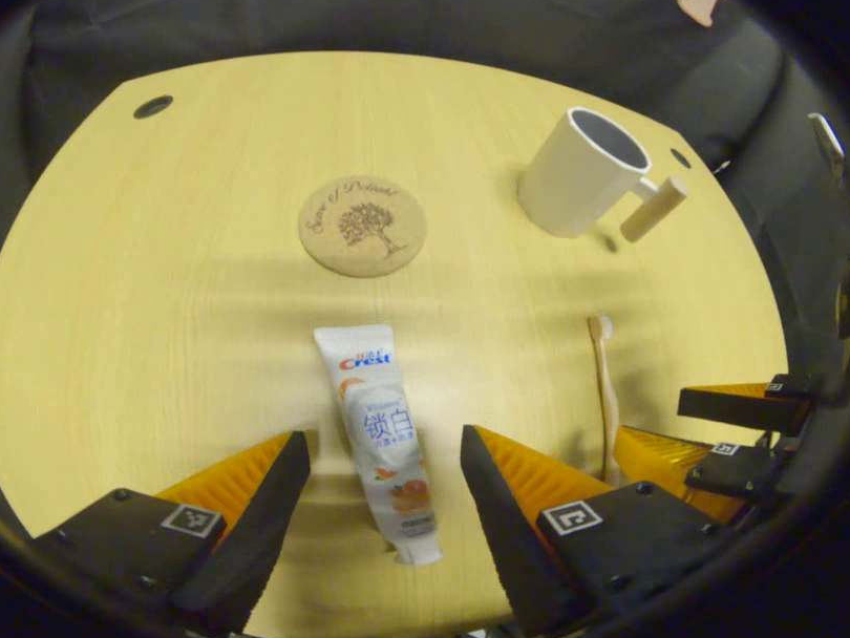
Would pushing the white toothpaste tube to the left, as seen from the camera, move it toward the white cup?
no
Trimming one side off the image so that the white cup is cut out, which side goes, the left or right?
right
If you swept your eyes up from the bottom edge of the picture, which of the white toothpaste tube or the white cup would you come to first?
the white toothpaste tube
